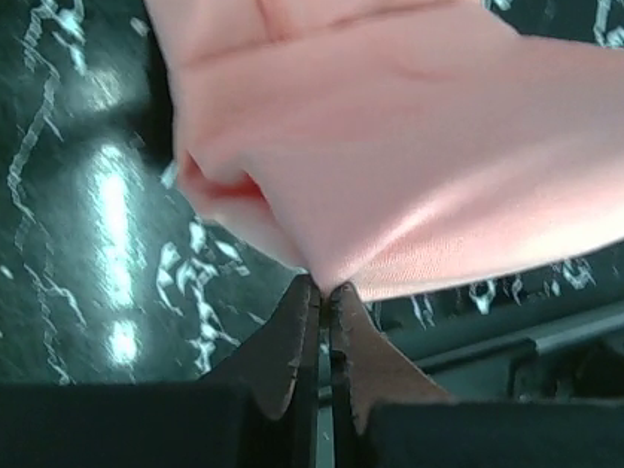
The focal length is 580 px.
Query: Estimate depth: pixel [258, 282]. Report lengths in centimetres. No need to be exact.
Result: 35
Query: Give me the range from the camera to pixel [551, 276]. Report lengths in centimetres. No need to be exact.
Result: 48
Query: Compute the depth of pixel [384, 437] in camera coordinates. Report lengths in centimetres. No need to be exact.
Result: 3
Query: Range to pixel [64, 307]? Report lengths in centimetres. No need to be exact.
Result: 30
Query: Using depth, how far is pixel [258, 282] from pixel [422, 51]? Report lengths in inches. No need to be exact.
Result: 6
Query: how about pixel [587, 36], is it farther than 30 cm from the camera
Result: yes
